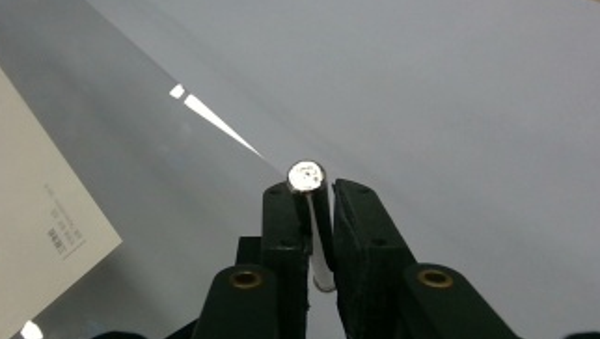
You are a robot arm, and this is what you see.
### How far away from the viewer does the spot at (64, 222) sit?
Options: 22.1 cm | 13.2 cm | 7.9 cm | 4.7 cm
22.1 cm

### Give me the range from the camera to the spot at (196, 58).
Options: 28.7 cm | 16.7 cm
28.7 cm

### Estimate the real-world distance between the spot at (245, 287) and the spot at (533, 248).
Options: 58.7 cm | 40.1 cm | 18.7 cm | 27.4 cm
18.7 cm

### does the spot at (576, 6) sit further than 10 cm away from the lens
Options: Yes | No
Yes

